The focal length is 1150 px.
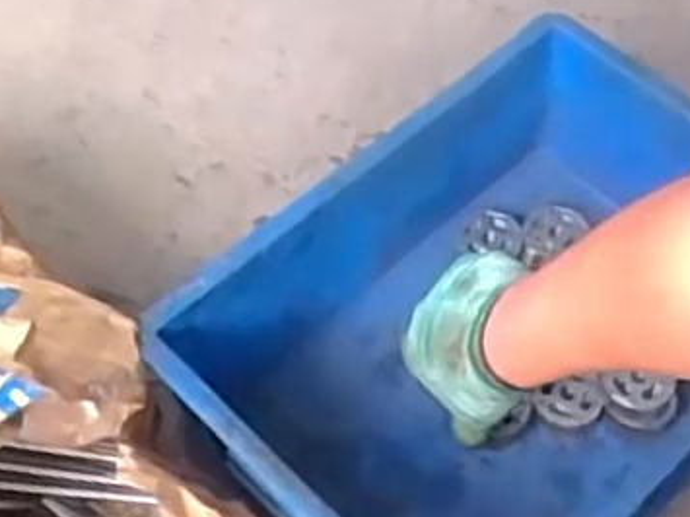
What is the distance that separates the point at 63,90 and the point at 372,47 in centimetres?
26.8

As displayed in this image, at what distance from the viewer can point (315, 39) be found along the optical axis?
1.034 metres

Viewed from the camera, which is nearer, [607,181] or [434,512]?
[434,512]

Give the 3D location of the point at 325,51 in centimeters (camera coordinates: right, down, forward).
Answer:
(-1.6, -18.3, 102.8)

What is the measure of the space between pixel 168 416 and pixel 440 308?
18.7 cm

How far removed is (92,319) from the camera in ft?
2.287

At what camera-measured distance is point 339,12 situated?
105.7cm

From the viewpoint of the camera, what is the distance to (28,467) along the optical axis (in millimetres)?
773

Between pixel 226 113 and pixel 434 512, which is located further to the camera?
pixel 226 113

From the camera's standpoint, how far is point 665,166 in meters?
0.904

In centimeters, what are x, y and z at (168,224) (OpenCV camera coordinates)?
(-13.9, -2.7, 93.6)

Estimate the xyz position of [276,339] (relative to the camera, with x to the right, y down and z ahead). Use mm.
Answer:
(-45, 55, 795)

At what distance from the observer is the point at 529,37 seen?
83.8 centimetres

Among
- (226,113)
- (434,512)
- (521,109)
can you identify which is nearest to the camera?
(434,512)

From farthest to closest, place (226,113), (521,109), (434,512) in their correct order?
(226,113) → (521,109) → (434,512)

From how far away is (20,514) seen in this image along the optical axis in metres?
0.770

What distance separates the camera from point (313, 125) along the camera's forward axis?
3.245 feet

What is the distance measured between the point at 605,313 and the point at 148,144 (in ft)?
1.814

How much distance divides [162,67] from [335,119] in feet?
0.528

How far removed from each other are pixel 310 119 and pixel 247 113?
0.053 meters

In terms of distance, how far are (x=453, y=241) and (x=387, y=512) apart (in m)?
0.226

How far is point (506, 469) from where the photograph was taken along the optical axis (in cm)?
80.1
